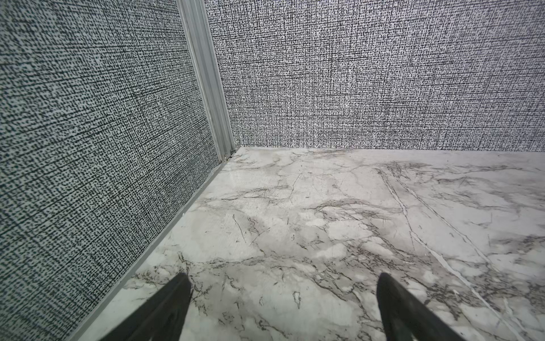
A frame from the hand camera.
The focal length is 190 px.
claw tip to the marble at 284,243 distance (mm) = 172
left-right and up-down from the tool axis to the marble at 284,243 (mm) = 8 right and 108 down
